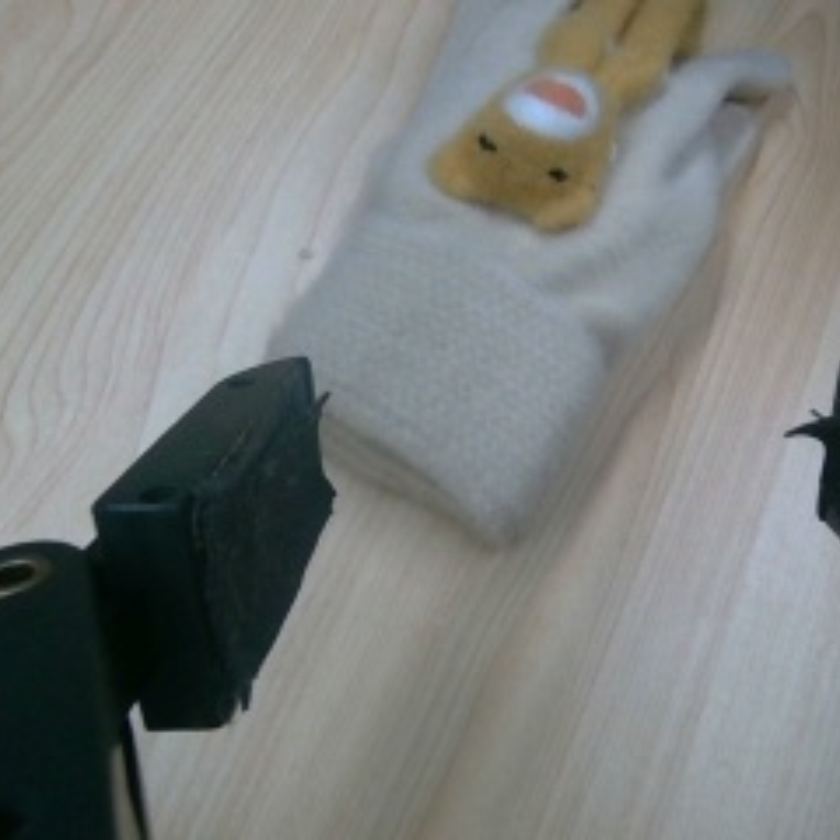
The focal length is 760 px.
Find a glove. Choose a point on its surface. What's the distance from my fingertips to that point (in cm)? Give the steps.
Where the fingertips would meet: at (558, 387), depth: about 10.8 cm
Glove: at (467, 323), depth: about 17.9 cm
Ahead = object depth - fingertip depth = 17.9 - 10.8 = 7.1 cm
Right of the fingertips: about -1.8 cm
Down from the fingertips: about -1.8 cm
Straight-line distance = sqrt(ahead^2 + right^2 + down^2) = sqrt(7.1^2 + (-1.8)^2 + (-1.8)^2) = 7.5 cm
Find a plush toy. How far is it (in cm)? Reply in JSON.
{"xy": [523, 162], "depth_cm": 18.0}
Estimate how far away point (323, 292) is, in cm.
18.6
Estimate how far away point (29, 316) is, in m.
0.216
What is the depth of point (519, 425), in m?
0.187
